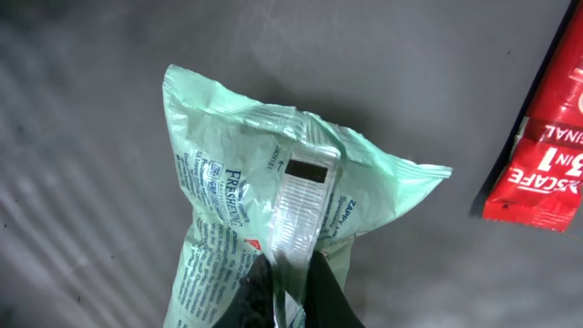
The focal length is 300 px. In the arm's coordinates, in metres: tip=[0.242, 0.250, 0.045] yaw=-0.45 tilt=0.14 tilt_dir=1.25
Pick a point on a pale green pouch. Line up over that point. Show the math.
Pale green pouch: at (239, 195)
Spot straight below the gripper: (290, 269)
Gap right in the image ≈ -0.017 m
Gap up in the image ≈ 0.023 m
Image right, in the arm's axes = (cos(yaw), sin(yaw)) = (cos(-0.45), sin(-0.45)) = (0.900, -0.435)
Image up, in the arm's axes = (-sin(yaw), cos(yaw)) = (0.435, 0.900)
Move = gap right * image right + gap up * image up = -0.017 * (0.900, -0.435) + 0.023 * (0.435, 0.900) = (-0.005, 0.028) m
Goal = tip + move = (0.242, 0.250) + (-0.005, 0.028) = (0.237, 0.278) m
Length of the move = sqrt((-0.005)^2 + 0.028^2) = 0.028 m
Lined up before the move (within 0.02 m)? 0.028 >= 0.02, so no
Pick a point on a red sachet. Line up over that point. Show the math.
Red sachet: at (546, 137)
Spot straight below the gripper: (290, 269)
Gap right in the image ≈ 0.085 m
Gap up in the image ≈ 0.041 m
Image right, in the arm's axes = (cos(yaw), sin(yaw)) = (cos(-0.45), sin(-0.45)) = (0.900, -0.435)
Image up, in the arm's axes = (-sin(yaw), cos(yaw)) = (0.435, 0.900)
Move = gap right * image right + gap up * image up = 0.085 * (0.900, -0.435) + 0.041 * (0.435, 0.900) = (0.094, 0.000) m
Goal = tip + move = (0.242, 0.250) + (0.094, 0.000) = (0.336, 0.250) m
Length of the move = sqrt(0.094^2 + 0.000^2) = 0.094 m
Lined up before the move (within 0.02 m)? 0.094 >= 0.02, so no
